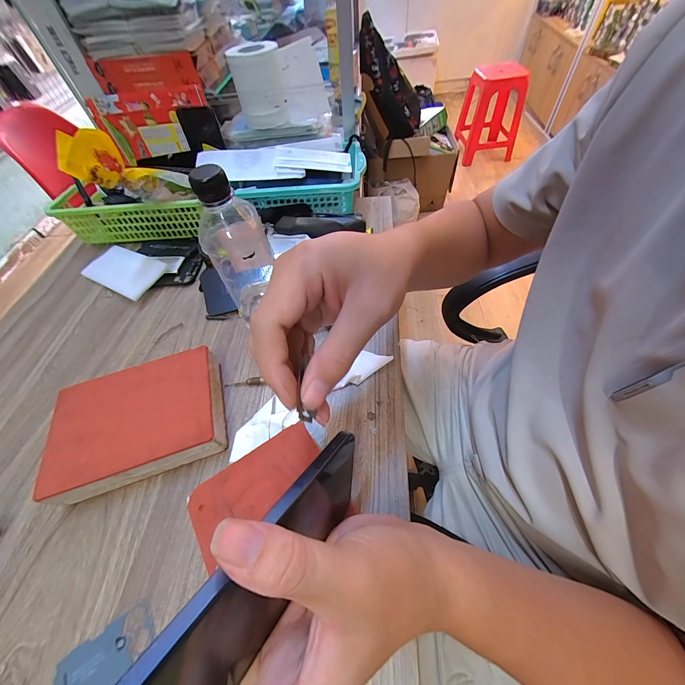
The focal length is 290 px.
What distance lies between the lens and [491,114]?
1.798m

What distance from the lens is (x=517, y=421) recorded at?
31.8cm

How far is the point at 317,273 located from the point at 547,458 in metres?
0.298

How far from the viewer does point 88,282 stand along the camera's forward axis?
0.476 m

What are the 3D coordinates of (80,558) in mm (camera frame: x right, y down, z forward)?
(-235, 194, 263)

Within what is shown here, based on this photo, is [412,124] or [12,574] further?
[412,124]

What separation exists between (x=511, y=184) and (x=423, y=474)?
48.6 centimetres

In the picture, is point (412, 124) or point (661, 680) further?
point (412, 124)

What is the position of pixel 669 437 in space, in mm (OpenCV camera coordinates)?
(216, 63, 193)

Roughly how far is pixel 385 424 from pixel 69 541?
0.317 meters

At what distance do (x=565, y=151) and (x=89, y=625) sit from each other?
1.812 feet

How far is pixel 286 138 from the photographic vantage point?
533mm

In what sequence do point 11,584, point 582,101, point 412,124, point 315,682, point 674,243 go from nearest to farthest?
point 315,682
point 674,243
point 11,584
point 412,124
point 582,101

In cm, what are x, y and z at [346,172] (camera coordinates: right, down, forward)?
(0.6, -28.1, 48.5)

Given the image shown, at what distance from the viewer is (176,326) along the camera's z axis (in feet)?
1.341

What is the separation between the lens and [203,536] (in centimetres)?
23.1

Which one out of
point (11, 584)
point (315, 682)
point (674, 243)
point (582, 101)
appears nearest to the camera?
point (315, 682)

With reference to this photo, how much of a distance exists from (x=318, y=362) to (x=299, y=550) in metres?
0.090

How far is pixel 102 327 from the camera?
423mm

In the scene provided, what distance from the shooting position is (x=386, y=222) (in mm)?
498

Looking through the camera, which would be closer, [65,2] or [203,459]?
[203,459]

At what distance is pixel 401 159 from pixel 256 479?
1.473m

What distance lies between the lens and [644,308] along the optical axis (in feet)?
0.666
